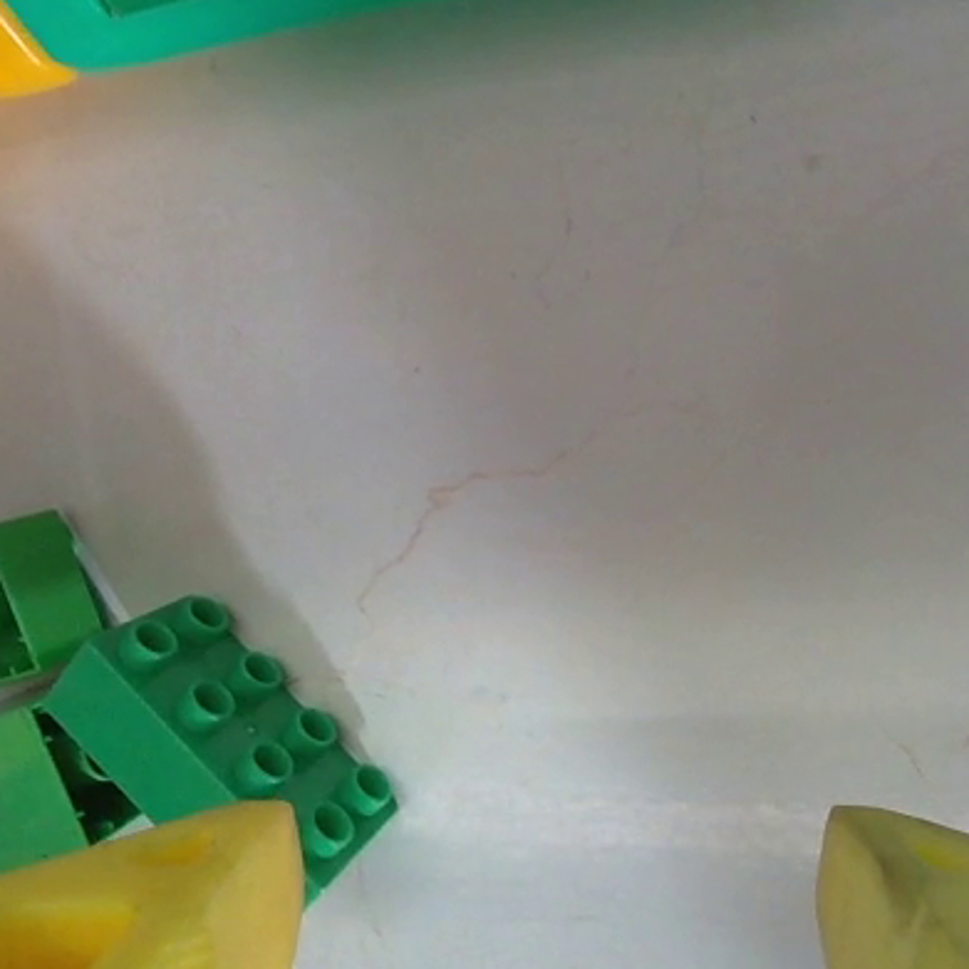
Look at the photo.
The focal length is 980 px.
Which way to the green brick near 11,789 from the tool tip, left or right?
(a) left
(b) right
(a) left
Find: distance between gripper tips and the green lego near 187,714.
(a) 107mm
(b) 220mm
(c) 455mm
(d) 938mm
(a) 107mm
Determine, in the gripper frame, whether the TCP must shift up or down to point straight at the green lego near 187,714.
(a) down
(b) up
(a) down
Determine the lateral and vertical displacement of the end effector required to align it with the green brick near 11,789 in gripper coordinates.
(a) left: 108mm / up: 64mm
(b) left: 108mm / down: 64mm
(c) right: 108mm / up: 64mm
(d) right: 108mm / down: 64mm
(b) left: 108mm / down: 64mm
